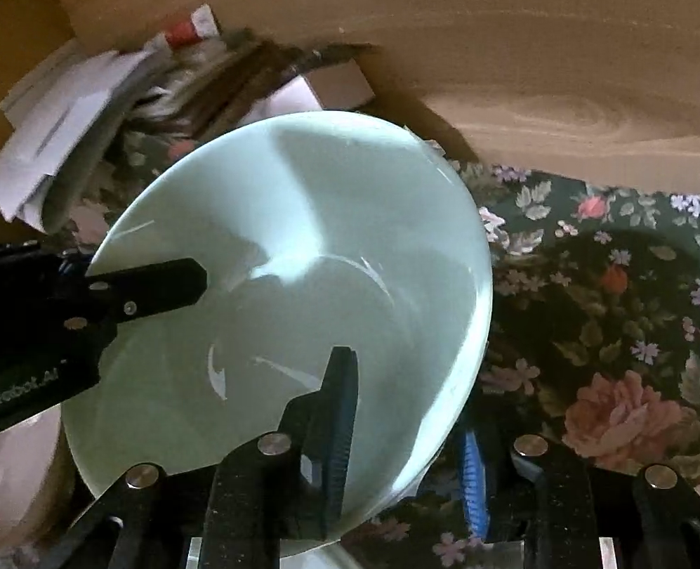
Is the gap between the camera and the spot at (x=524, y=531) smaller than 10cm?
Yes.
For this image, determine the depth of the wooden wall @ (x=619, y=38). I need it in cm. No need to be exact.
Relative to the camera, the wooden wall @ (x=619, y=38) sits at a depth of 19cm.
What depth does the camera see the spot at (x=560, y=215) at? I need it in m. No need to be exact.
The spot at (x=560, y=215) appears at a camera distance of 0.26m.
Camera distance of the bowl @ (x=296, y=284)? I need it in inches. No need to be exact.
From where the picture was taken, the bowl @ (x=296, y=284) is about 7in away.
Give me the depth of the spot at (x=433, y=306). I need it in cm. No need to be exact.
Relative to the camera, the spot at (x=433, y=306) sits at a depth of 13cm.
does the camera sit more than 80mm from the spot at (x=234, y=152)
Yes.
